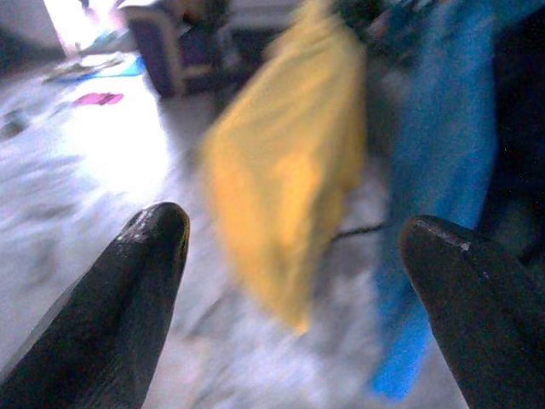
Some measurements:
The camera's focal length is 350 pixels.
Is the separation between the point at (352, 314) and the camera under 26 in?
No.
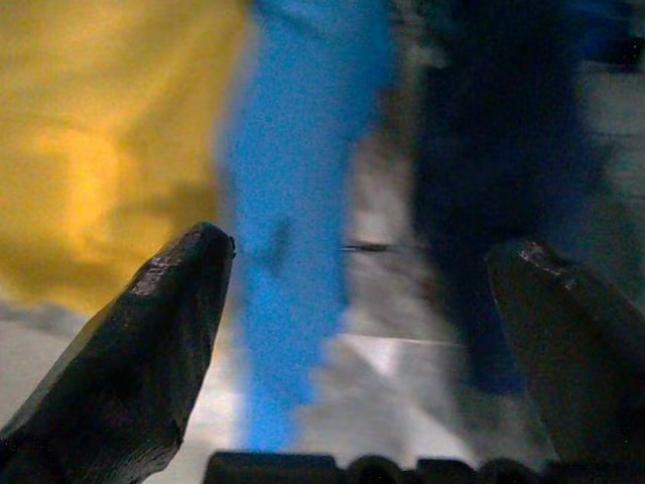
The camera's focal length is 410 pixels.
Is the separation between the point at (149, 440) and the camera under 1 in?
No.
